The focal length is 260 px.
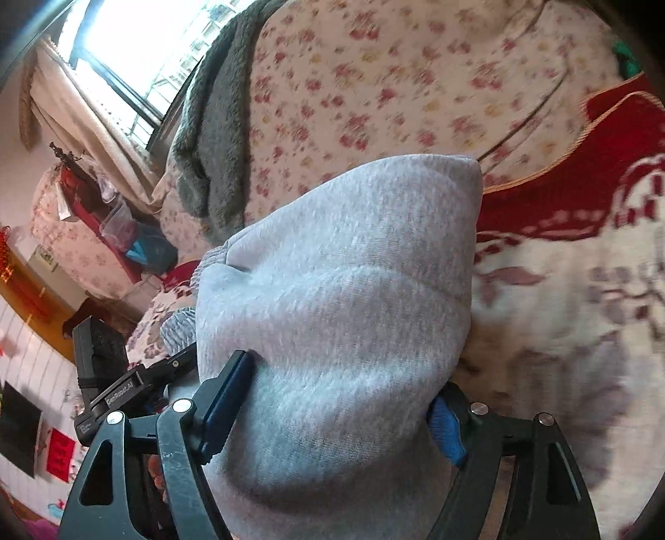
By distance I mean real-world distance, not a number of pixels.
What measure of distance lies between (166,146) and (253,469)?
1.365m

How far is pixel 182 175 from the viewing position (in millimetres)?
565

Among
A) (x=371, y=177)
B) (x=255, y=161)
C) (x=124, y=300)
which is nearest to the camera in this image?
(x=371, y=177)

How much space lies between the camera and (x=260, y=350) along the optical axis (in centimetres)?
10.2

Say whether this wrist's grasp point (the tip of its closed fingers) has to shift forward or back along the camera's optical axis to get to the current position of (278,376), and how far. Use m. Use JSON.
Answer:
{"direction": "back", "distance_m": 0.034}

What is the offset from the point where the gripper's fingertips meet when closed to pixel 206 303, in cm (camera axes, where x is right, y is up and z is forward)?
(-7.1, 2.6, 0.5)

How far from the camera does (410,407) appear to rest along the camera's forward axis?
3.10 inches

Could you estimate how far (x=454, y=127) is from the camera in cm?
29.8

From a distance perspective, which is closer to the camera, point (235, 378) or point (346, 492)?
point (346, 492)

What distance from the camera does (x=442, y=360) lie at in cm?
8.5

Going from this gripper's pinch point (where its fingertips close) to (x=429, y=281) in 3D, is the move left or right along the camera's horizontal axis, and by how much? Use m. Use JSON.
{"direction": "right", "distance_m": 0.039}

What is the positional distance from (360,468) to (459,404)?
42 mm

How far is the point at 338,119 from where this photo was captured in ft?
1.279

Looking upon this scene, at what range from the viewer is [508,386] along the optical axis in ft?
0.499

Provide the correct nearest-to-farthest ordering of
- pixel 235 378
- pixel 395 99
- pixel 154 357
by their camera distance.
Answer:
pixel 235 378 → pixel 395 99 → pixel 154 357

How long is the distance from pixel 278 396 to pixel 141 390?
0.125 m

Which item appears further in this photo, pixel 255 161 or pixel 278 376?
pixel 255 161

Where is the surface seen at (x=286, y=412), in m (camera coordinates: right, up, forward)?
(-0.016, -0.047, 0.085)

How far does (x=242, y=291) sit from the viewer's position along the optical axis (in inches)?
5.06

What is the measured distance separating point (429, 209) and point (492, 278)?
0.184 meters

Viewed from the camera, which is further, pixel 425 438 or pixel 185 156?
pixel 185 156

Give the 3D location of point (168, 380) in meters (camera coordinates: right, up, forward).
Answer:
(-0.127, -0.075, 0.163)

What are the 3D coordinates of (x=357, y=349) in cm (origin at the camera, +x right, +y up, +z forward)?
(1.0, -2.3, 8.8)

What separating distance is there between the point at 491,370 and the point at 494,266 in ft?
0.410

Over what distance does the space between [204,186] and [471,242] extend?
2.213ft

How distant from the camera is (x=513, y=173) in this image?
0.278m

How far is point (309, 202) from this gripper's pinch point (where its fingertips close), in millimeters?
83
